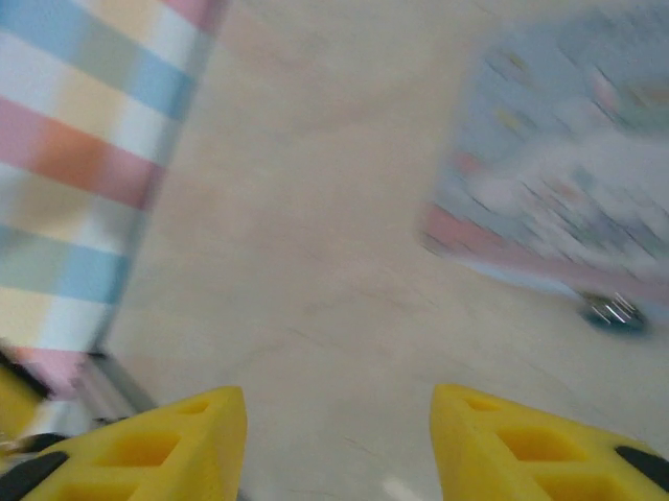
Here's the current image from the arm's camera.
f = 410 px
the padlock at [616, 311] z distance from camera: 21.4 centimeters
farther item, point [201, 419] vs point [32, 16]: point [32, 16]
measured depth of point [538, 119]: 19.2 centimeters
